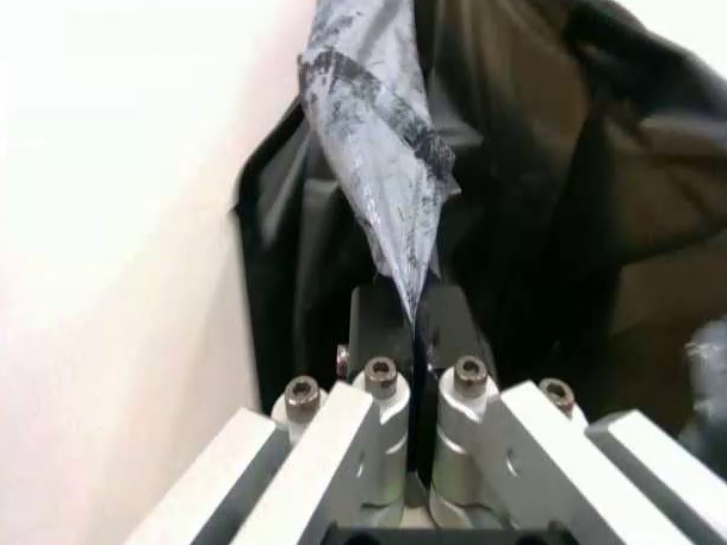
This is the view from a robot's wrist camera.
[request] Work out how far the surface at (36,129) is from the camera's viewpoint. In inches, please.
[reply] 9.1
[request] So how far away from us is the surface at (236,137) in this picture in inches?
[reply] 11.2
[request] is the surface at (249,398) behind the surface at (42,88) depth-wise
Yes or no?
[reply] yes
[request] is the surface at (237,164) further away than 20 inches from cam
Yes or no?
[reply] no
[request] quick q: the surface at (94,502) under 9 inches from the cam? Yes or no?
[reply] no
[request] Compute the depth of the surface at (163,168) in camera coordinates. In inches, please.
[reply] 10.5
